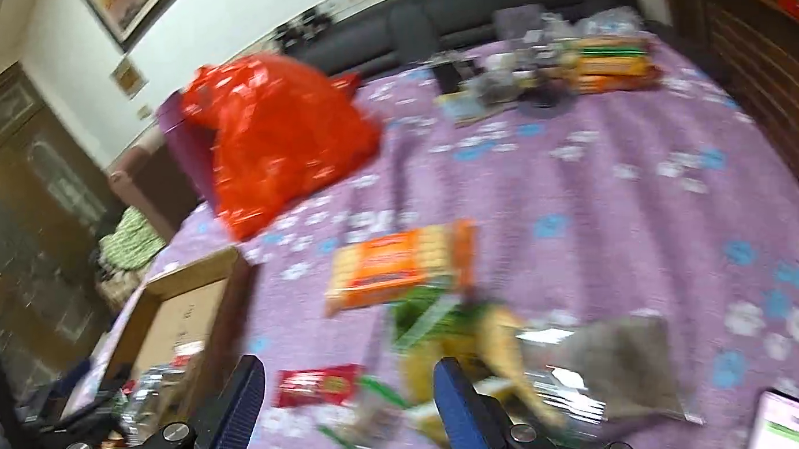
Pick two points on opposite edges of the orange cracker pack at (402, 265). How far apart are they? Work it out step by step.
True size ~ 12.0 cm
Edges: (330, 279), (473, 253)
Size in the image = sqrt((473 - 330)**2 + (279 - 253)**2) = 145 px
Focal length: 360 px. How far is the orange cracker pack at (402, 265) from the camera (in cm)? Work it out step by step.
Depth = focal length * true size / size in the image = 360 * 12.0 / 145 = 29.8 cm
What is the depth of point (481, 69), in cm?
44.6
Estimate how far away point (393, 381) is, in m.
0.23
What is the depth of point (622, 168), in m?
0.22
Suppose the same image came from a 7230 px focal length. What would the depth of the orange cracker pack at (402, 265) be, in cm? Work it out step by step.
Depth = focal length * true size / size in the image = 7230 * 12.0 / 145 = 598.3 cm
